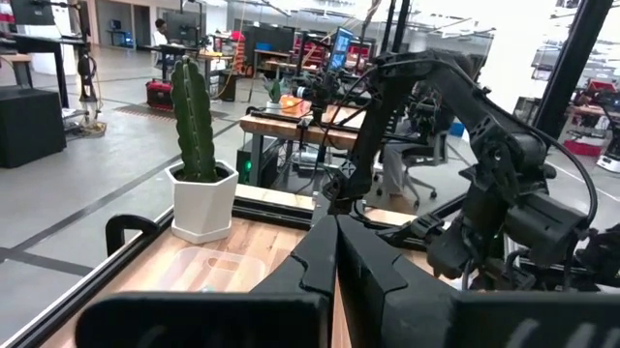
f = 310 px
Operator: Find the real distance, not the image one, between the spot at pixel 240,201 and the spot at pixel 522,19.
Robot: roughly 16.8 feet
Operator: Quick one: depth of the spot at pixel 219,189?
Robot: roughly 2.0 feet
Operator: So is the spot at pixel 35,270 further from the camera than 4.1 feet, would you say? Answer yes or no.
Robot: yes
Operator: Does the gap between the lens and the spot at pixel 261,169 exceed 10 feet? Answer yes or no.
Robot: no
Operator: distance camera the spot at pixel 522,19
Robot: roughly 13.9 feet
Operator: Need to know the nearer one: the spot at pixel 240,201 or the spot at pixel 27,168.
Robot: the spot at pixel 240,201
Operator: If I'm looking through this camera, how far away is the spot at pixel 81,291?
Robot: roughly 1.6 feet
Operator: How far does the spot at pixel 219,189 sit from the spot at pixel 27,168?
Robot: roughly 10.4 feet
